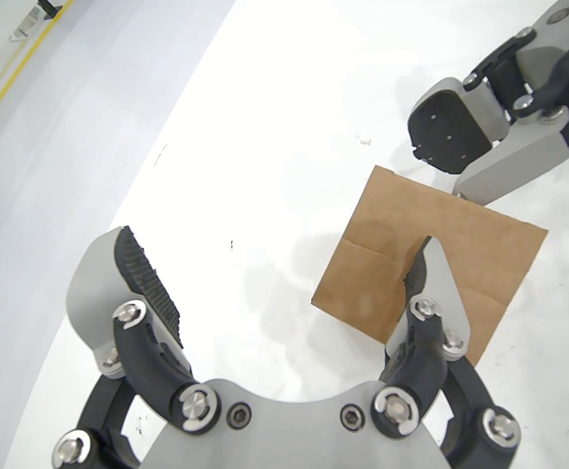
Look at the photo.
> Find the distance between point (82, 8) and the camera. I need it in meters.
Somewhere near 1.865m.
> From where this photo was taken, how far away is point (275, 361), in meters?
The depth is 0.216m.
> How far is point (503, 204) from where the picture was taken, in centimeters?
20.5cm from the camera.
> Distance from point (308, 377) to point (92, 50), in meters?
Straight line: 2.288m.
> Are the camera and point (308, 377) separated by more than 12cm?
Yes.
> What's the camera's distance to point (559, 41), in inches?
I'd say 4.1in.
